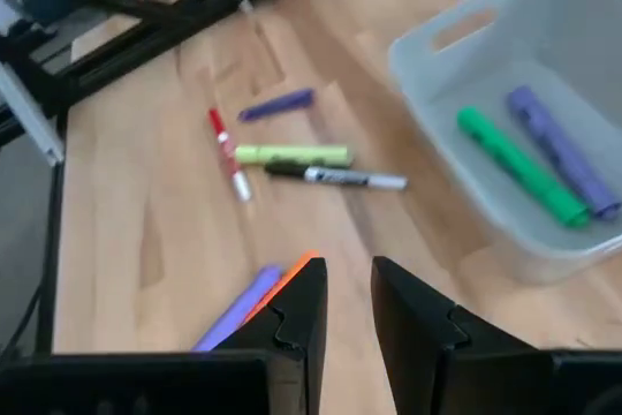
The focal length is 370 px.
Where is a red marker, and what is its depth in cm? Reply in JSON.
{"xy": [242, 188], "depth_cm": 36.1}
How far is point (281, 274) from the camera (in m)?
0.31
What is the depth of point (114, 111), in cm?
51.1
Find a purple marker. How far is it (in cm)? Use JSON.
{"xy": [298, 99], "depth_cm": 39.2}
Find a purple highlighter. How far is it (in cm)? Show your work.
Position in the image: (567, 159)
Endpoints: (513, 92), (614, 217)
Size in the image = sqrt((614 - 513)^2 + (217 - 92)^2) = 161 px
True size ≈ 12.0 cm
Distance = focal length * true size / size in the image = 370 * 12.0 / 161 = 27.6 cm
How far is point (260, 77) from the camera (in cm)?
43.9
